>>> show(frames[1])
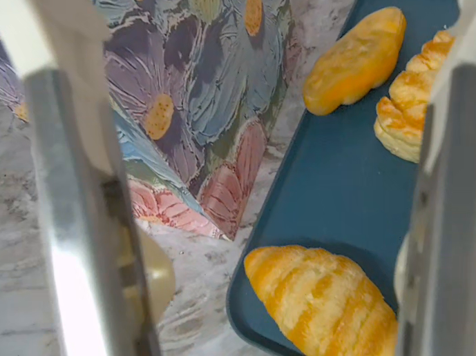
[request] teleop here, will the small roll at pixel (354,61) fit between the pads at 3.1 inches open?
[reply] Yep
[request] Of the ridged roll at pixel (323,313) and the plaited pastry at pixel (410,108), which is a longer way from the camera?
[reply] plaited pastry
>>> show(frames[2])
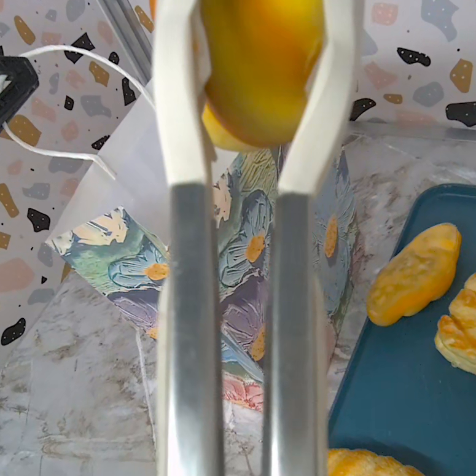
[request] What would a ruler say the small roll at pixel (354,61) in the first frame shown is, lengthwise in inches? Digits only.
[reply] 4.8
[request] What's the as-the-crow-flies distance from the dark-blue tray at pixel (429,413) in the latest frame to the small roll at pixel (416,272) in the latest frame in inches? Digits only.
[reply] 4.9
